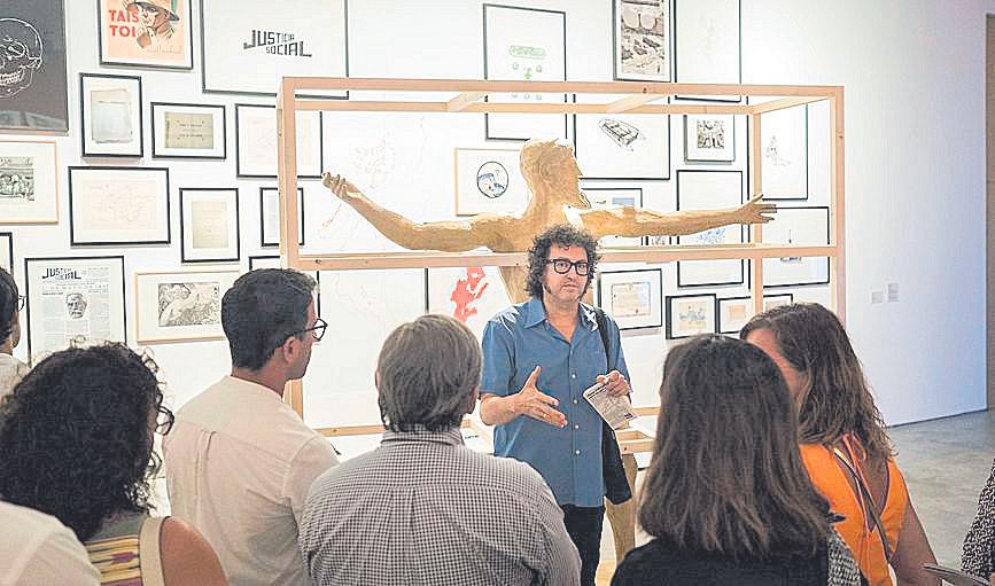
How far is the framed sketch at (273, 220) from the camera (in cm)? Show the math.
Edge pixels: (277, 187), (277, 246)
Real span ≈ 29.9 cm
Span in pixels = 246 - 187 = 59 px
Focal length ≈ 1030 px
Depth = focal length * real span / span in pixels = 1030 * 29.9 / 59 = 522.0 cm
